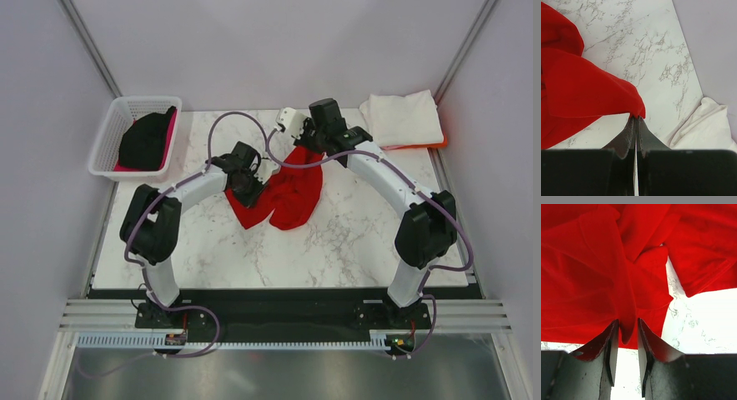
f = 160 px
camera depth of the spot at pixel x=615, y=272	10.2 cm
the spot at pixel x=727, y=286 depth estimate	17.7 cm
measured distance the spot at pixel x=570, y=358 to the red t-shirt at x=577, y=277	9.3 cm
